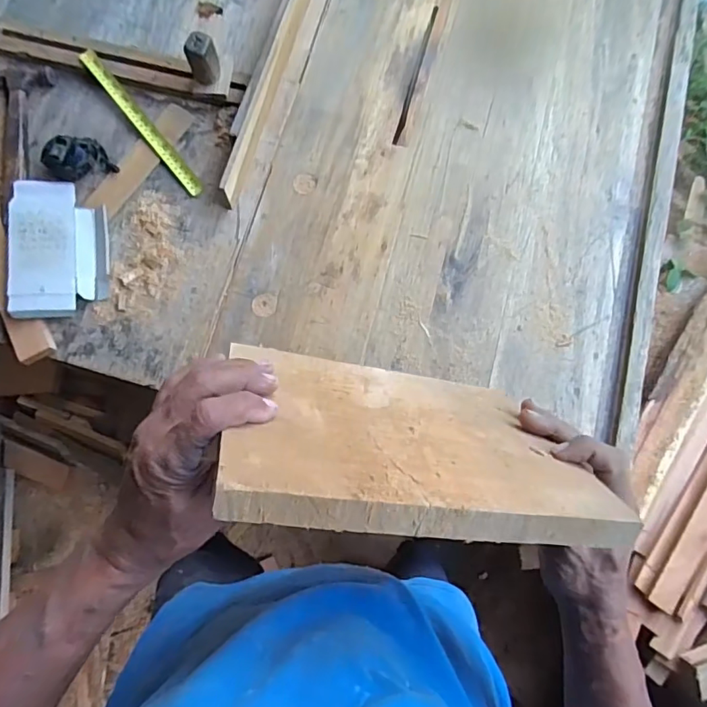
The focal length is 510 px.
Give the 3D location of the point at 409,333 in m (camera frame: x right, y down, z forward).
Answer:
(0.078, -0.028, 0.710)

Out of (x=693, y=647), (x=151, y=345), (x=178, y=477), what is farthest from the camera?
(x=693, y=647)

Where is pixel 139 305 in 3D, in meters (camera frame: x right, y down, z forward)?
(-0.305, -0.068, 0.722)

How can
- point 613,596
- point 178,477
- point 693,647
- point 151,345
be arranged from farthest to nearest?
point 693,647 → point 151,345 → point 613,596 → point 178,477

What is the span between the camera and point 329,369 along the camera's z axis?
16.55 inches

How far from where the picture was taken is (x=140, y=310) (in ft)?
2.36

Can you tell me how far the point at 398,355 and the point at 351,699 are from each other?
45.8 cm

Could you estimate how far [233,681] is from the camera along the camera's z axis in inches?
11.15

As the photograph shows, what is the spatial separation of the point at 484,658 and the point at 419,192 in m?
0.61

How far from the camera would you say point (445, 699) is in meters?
0.35

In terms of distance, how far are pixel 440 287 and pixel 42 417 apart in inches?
37.48

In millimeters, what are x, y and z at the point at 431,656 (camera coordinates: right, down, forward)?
(58, 226, 378)

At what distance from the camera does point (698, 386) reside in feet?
2.93

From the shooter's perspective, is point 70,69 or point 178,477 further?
point 70,69

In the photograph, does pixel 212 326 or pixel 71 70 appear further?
pixel 71 70

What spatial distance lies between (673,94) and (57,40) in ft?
3.32

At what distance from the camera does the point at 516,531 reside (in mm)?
286

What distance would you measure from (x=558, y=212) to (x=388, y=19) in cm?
44.9

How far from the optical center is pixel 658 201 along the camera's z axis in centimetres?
78.1

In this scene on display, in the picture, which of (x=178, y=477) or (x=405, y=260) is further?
(x=405, y=260)

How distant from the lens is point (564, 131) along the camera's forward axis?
808 millimetres

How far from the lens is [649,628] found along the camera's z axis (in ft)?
2.56

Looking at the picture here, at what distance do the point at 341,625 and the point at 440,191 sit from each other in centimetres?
62.4
